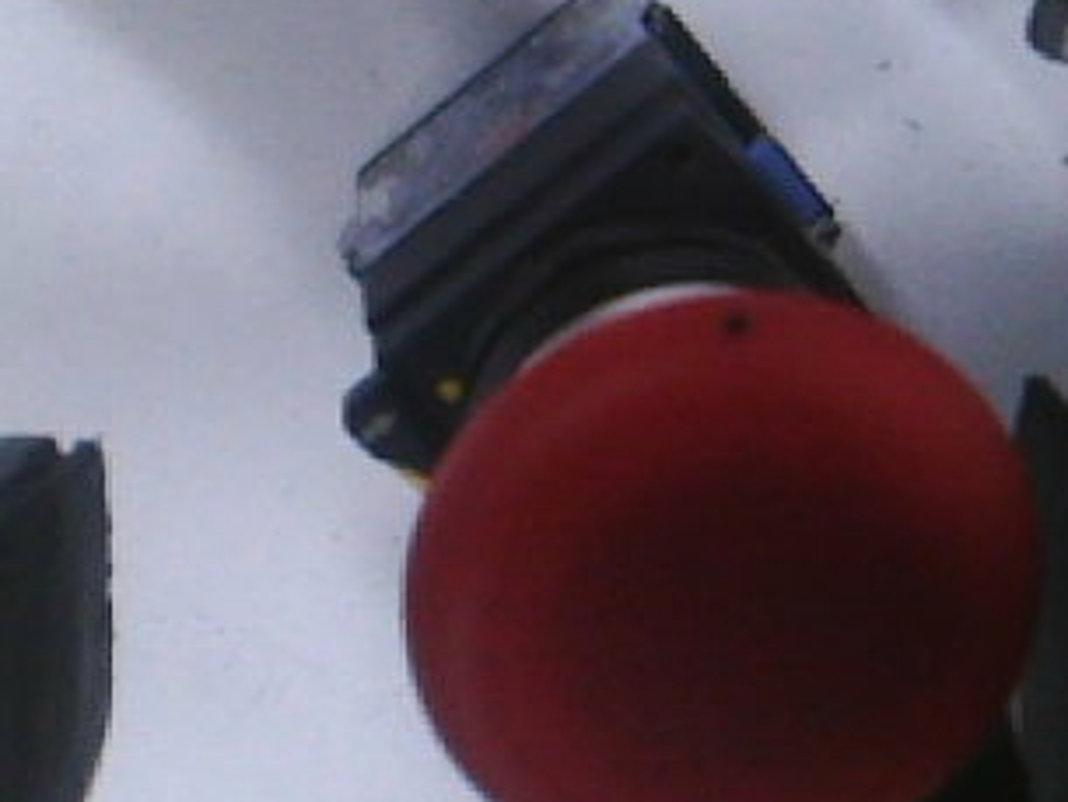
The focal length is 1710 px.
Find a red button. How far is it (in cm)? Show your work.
Location: (719, 579)
Endpoints: (407, 584), (1034, 584)
Apparent span = 1034 - 407 = 627 px
True span ≈ 3.7 cm
Depth = focal length · true span / apparent span = 1710 · 3.7 / 627 = 10.1 cm
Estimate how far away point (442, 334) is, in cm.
13.7
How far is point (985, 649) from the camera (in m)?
0.104
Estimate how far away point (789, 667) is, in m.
0.102
